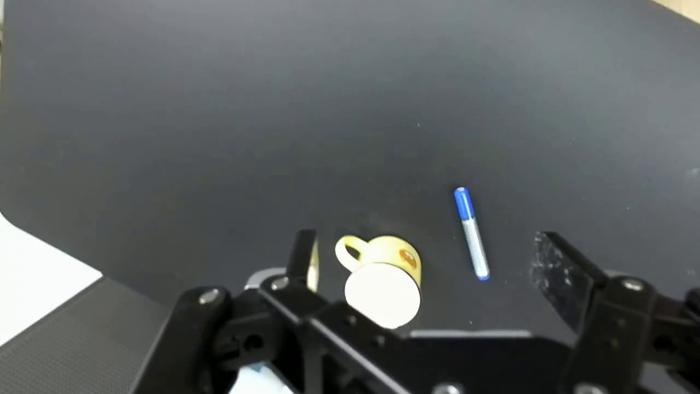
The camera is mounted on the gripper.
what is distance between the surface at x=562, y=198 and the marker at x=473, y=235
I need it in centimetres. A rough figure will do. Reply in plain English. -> Around 11 cm.
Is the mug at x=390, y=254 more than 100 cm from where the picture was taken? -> no
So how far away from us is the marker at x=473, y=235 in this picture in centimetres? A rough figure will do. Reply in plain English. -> Around 50 cm.
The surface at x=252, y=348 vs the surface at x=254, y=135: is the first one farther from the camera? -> no
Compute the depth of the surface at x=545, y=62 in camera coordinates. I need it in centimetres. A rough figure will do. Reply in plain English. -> Estimated at 43 cm.
